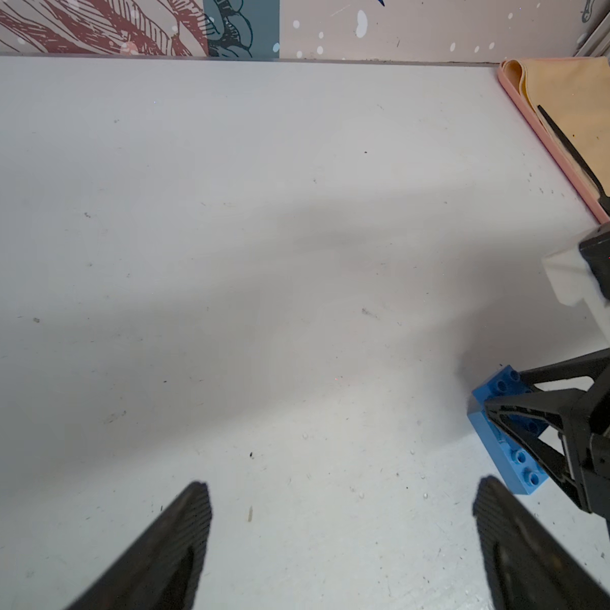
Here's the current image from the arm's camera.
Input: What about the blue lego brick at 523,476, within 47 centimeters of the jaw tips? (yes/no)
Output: yes
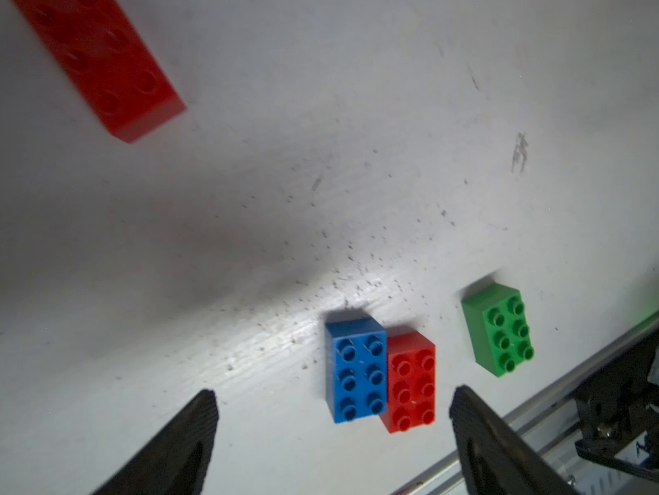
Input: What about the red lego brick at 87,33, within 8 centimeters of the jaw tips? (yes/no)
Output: no
